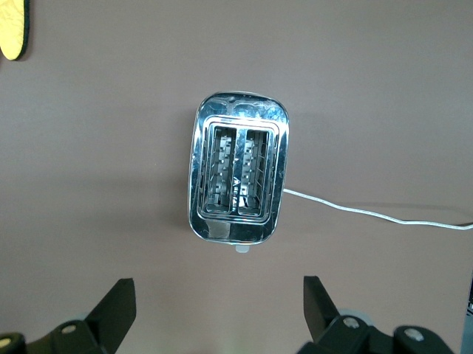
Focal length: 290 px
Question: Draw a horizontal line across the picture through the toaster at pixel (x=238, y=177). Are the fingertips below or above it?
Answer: below

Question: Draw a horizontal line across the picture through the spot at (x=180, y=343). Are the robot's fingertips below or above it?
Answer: above

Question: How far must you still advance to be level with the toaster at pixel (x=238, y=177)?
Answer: 0.303 m

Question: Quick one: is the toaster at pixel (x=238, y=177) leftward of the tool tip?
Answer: no

